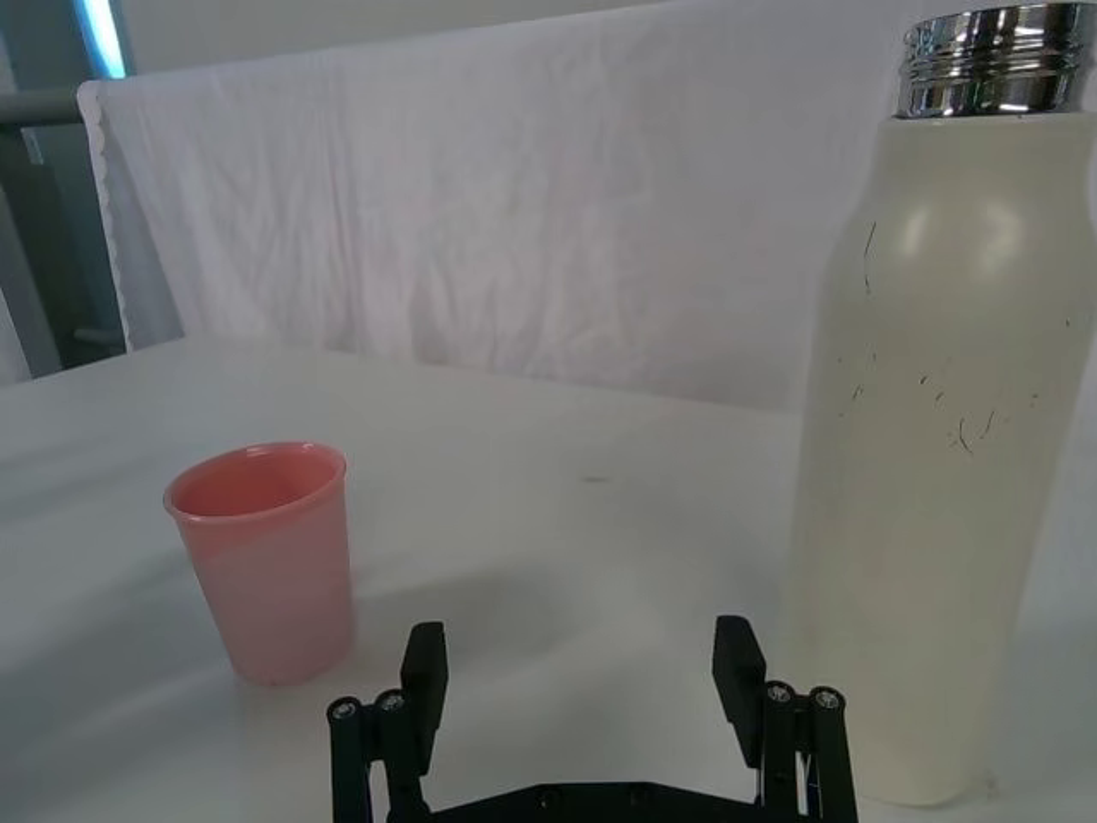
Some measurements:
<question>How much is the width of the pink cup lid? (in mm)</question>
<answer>57 mm</answer>
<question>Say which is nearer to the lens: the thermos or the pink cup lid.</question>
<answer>The thermos</answer>
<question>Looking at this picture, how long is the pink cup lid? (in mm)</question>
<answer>100 mm</answer>
